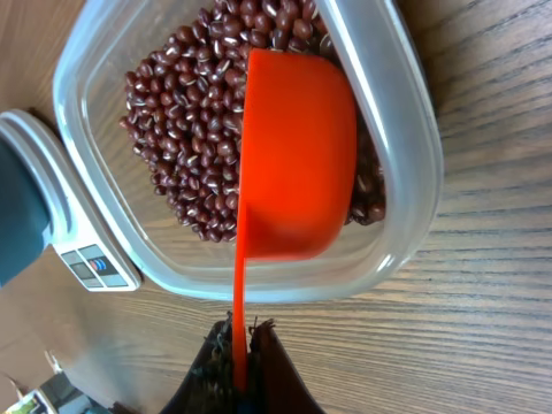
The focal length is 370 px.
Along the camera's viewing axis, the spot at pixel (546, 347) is 15.9 cm out.
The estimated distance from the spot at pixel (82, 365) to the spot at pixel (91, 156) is 82.5 cm.
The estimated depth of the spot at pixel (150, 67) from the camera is 15.8 cm.
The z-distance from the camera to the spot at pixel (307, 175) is 10.2 cm.
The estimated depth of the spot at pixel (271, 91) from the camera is 10.2 cm.
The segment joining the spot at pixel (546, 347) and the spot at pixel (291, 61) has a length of 15.4 cm.
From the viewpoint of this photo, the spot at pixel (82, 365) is 81.7 cm away.
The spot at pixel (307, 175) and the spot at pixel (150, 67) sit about 9.9 cm from each other.
